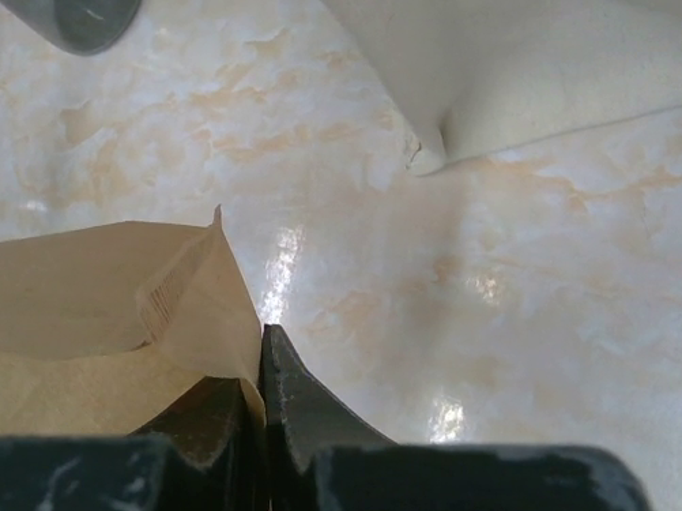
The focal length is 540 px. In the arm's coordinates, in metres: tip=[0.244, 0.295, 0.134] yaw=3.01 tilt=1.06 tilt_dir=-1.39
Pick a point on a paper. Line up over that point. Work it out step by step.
Paper: pixel (55, 312)
Where the gripper would land: (264, 335)
Offset right in the picture ≈ -0.019 m
Offset up in the picture ≈ 0.005 m
Picture right, in the arm's axes = (cos(yaw), sin(yaw)) = (cos(3.01), sin(3.01)) = (-0.991, 0.131)
Picture up, in the arm's axes = (-sin(yaw), cos(yaw)) = (-0.131, -0.991)
Move = offset right × picture right + offset up × picture up = -0.019 × (-0.991, 0.131) + 0.005 × (-0.131, -0.991) = (0.018, -0.007) m
Goal = tip + move = (0.244, 0.295) + (0.018, -0.007) = (0.262, 0.288) m
Distance to move = √(0.018² + (-0.007)²) = 0.019 m
Lined up before moving (within 0.02 m)? 0.019 < 0.02, so yes
